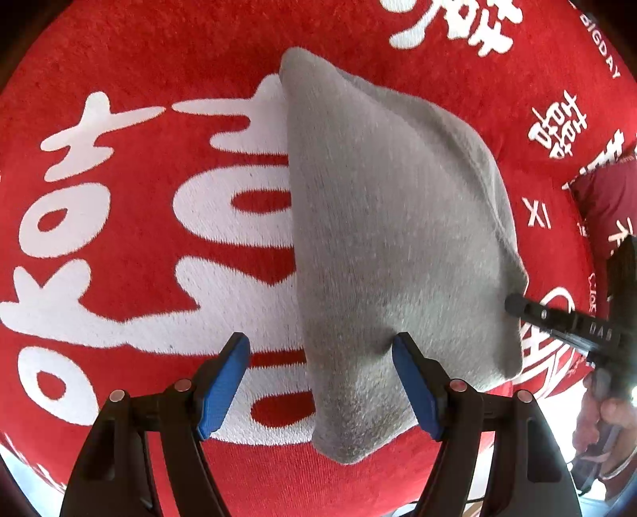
1. What distance is pixel (227, 181) from the camera at, in centimeters? Answer in a sentence.
I'd estimate 15.6 centimetres.
2. What distance is pixel (215, 276) from the camera at, in centimeters? Answer in a sentence.
I'd estimate 14.1 centimetres.
3. What distance is pixel (359, 271) from the camera at, in centimeters? Answer in a sentence.
I'd estimate 11.6 centimetres.
4. What distance is pixel (323, 373) from the camera at, in centimeters? Answer in a sentence.
I'd estimate 10.8 centimetres.
